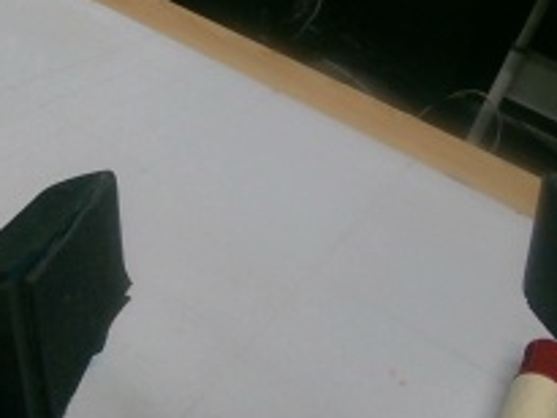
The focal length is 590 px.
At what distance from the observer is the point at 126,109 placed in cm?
39.9

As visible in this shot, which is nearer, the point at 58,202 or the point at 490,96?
the point at 58,202

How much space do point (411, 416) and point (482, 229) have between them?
158mm

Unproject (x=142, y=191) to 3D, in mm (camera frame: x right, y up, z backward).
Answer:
(-78, 10, -339)

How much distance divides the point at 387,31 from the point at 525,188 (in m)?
1.501

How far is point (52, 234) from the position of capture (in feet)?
0.253

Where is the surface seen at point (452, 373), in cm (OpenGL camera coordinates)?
(8.3, -7.9, -28.6)

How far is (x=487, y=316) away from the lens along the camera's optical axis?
321 mm

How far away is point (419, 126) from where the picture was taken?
503 millimetres

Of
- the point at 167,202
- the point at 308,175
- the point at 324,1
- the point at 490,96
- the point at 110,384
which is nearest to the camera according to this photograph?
the point at 110,384

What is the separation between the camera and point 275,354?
0.272m

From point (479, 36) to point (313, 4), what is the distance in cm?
57.0

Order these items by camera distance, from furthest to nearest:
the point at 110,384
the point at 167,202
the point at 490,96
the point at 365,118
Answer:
the point at 490,96 > the point at 365,118 > the point at 167,202 > the point at 110,384

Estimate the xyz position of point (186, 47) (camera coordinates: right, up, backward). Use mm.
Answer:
(-77, 134, -486)

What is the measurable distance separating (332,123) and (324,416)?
242 millimetres

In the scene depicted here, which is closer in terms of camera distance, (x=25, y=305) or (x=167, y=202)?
(x=25, y=305)

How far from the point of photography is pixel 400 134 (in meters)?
0.480

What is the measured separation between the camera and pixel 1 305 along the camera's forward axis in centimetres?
6.5

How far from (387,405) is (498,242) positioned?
0.156 metres

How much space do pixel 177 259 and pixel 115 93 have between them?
164 mm

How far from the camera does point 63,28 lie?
0.470m

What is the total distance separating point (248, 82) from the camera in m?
0.462

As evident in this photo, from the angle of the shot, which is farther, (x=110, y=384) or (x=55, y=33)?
(x=55, y=33)
